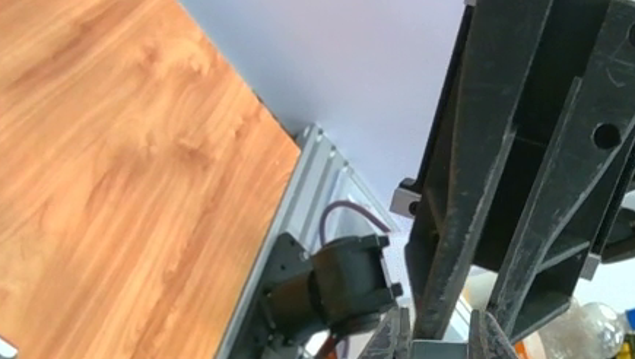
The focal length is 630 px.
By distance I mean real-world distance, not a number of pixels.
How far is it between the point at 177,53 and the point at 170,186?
16.5cm

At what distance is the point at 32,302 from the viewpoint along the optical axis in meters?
0.478

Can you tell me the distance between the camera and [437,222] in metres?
0.199

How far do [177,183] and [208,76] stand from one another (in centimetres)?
15.9

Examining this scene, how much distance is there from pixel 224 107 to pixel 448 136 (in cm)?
55.5

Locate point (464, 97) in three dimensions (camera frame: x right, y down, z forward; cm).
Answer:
(4.3, -2.4, 18.2)

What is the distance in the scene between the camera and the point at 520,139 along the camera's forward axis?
0.628ft

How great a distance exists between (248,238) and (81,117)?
19.7cm

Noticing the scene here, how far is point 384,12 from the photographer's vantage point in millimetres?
776

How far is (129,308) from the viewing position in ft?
1.759

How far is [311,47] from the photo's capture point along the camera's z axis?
826 mm

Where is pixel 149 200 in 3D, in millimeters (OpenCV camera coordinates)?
(-145, 21, 601)

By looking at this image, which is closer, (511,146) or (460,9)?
(511,146)

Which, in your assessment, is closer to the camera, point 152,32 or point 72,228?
point 72,228

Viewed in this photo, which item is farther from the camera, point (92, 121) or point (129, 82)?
point (129, 82)

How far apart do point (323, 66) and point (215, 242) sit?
1.000 feet

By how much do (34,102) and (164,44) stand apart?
0.607 ft

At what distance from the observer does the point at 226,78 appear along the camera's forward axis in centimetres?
77.0

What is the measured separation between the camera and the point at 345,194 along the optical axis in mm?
888

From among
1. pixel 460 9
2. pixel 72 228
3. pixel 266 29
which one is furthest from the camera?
pixel 266 29

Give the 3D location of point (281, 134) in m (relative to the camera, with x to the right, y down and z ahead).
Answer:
(-0.041, -0.054, 0.814)

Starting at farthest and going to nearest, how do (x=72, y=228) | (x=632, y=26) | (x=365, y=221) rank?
1. (x=365, y=221)
2. (x=72, y=228)
3. (x=632, y=26)

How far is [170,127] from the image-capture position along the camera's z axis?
0.662m
